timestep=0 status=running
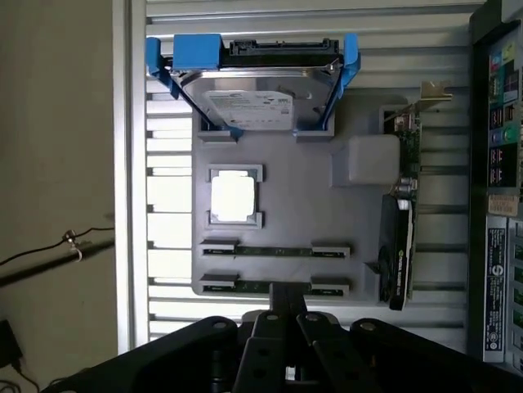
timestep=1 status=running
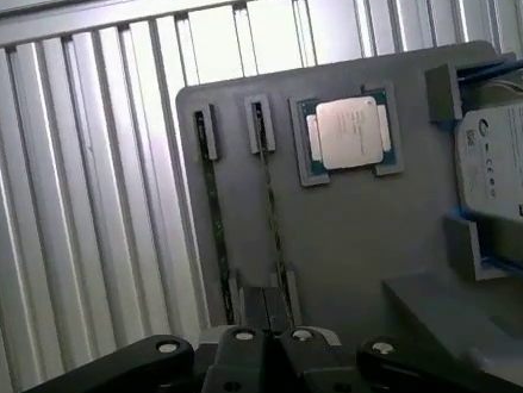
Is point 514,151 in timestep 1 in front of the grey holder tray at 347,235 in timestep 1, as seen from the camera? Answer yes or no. Yes
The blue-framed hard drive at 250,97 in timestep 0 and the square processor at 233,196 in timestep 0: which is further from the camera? The square processor
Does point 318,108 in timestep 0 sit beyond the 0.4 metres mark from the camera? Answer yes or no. No
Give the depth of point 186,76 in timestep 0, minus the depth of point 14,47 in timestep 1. -0.118 metres
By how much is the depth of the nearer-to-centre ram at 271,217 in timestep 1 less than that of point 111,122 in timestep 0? 0.899 metres
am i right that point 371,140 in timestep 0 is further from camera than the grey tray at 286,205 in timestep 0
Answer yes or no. No
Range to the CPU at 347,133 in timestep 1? 0.294 metres
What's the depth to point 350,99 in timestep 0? 0.322 metres
